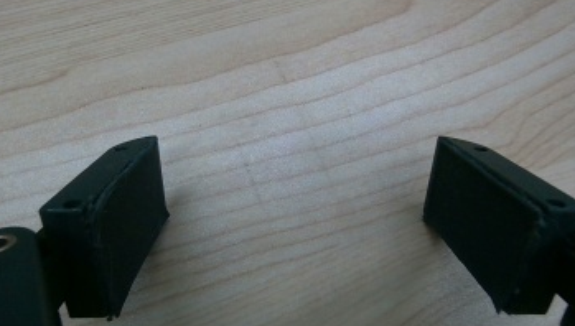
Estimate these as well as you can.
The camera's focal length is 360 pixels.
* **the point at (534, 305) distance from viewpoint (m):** 0.073
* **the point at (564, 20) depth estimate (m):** 0.149
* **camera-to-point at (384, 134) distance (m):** 0.122
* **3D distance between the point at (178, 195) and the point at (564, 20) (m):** 0.165
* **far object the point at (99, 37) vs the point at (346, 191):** point at (99, 37)
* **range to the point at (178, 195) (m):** 0.108
